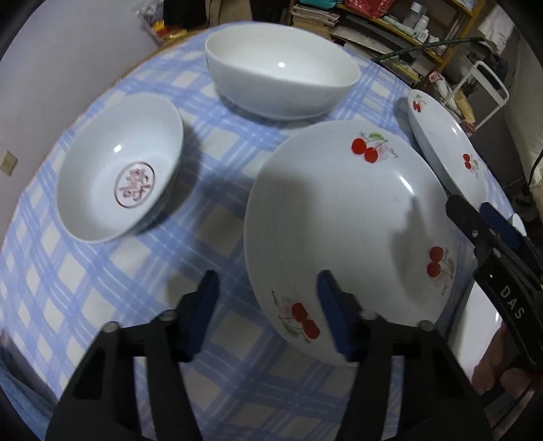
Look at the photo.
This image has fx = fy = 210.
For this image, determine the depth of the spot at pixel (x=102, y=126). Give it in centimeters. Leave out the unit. 11.6
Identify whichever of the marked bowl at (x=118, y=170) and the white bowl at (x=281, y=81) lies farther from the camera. marked bowl
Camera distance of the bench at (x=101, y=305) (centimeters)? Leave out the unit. 11.6
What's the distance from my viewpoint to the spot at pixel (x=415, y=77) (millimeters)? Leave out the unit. 580
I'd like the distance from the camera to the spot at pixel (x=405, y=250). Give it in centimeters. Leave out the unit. 15.5
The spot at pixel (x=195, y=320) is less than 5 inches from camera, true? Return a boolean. true
